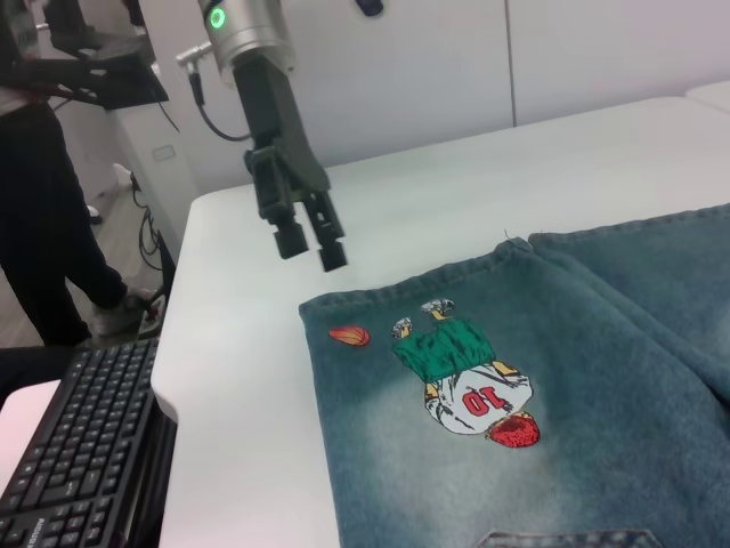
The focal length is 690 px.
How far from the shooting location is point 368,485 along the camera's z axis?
350 mm

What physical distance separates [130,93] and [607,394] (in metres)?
1.610

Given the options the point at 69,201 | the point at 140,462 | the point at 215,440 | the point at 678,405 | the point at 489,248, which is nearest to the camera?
the point at 678,405

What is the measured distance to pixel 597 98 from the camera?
2.731 ft

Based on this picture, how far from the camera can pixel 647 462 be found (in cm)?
32.7

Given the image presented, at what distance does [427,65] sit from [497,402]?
0.503 metres

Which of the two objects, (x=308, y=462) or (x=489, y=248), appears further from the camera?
(x=489, y=248)

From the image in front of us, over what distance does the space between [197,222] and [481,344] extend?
0.409 meters

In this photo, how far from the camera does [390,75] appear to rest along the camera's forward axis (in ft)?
2.582

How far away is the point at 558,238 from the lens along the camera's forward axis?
1.791 ft

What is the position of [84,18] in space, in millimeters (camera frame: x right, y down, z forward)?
(-819, -733, 1989)

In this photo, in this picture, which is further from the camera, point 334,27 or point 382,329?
point 334,27

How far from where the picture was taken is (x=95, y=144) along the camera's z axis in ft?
9.927

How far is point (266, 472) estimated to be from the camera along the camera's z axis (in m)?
0.375

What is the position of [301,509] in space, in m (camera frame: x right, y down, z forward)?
(-0.035, 0.117, 0.346)

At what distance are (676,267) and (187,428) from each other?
0.344m

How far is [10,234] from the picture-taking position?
1.827 metres

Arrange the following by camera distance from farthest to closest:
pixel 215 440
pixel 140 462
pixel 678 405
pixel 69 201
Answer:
1. pixel 69 201
2. pixel 140 462
3. pixel 215 440
4. pixel 678 405

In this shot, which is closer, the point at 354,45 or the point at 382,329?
the point at 382,329

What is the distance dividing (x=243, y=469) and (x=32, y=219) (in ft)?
5.528

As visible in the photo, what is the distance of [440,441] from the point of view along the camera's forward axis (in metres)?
0.371

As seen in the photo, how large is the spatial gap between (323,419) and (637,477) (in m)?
0.170

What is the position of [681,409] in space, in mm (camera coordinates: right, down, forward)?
(145, 63, 327)
